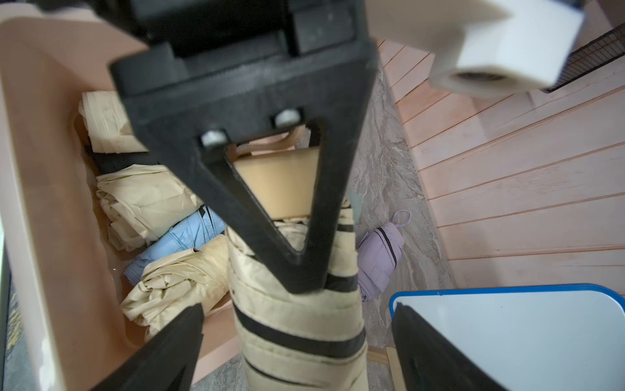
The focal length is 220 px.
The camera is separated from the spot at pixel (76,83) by 21.9 cm.
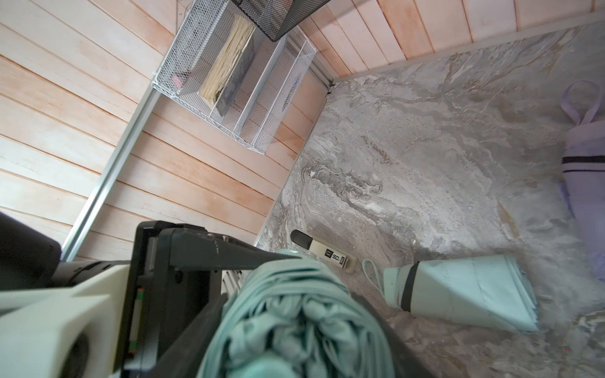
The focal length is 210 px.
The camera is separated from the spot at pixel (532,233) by 25.2 cm.
